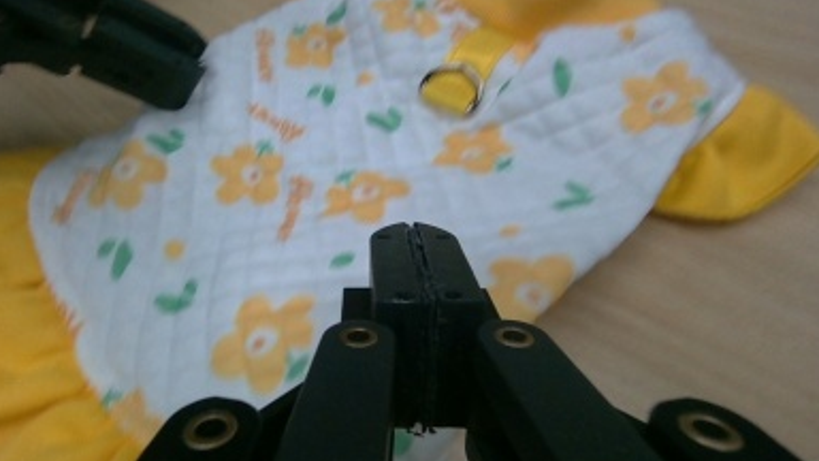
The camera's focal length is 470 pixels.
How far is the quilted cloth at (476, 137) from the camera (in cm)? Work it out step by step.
Real size: about 25.0 cm
Endpoints: (48, 275), (721, 59)
Size in the image = sqrt((721 - 48)^2 + (275 - 59)^2) = 707 px
Depth = focal length * real size / size in the image = 470 * 25.0 / 707 = 16.6 cm
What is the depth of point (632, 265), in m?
0.15
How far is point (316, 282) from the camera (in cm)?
13.9
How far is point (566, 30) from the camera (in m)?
0.18
